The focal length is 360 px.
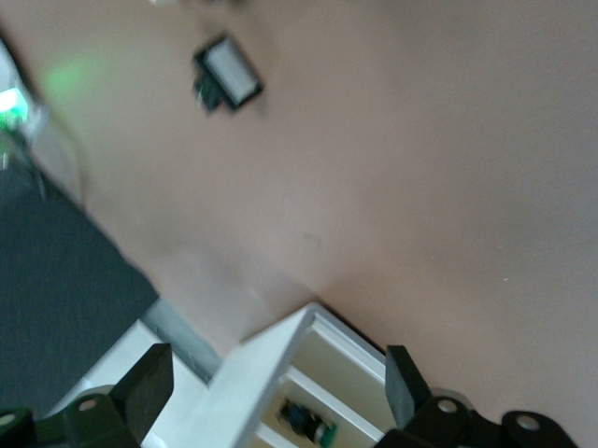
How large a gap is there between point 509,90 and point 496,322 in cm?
21.9

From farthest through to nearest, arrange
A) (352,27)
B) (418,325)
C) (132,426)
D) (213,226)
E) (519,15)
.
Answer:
(213,226) → (418,325) → (352,27) → (519,15) → (132,426)

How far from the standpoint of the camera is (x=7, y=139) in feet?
1.841

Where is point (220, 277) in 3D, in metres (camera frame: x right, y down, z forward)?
(-0.126, 0.077, 0.563)

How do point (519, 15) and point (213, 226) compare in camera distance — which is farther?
point (213, 226)

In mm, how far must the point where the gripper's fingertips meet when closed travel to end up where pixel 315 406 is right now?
357

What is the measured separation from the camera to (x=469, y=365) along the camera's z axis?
398 millimetres

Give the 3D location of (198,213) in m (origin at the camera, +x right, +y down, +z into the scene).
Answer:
(-0.134, -0.019, 0.469)

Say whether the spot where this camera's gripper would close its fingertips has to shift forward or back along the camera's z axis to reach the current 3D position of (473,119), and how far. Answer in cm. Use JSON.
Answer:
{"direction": "forward", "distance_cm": 6.1}

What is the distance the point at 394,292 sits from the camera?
1.240 feet

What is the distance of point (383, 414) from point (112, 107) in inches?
21.40

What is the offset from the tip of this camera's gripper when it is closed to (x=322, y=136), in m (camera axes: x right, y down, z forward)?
(0.027, -0.136, 0.127)

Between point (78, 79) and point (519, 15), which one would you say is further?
point (78, 79)

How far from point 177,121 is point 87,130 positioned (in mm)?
186

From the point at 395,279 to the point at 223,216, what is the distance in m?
0.216

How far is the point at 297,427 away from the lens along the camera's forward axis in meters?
0.482

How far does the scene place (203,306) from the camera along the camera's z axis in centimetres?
68.9

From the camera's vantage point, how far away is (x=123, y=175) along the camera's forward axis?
1.645ft

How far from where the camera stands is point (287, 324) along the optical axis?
0.479m

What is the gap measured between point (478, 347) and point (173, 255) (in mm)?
462

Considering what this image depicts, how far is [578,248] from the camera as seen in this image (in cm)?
24.6

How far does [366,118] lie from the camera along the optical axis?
0.261m

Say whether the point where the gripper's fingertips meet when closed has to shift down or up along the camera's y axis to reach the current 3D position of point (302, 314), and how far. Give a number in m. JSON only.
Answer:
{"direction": "down", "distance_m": 0.043}

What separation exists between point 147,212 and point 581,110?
517 mm

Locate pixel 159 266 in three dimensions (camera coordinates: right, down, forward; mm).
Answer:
(-261, 71, 662)

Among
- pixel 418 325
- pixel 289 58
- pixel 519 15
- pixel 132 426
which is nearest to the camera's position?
pixel 132 426
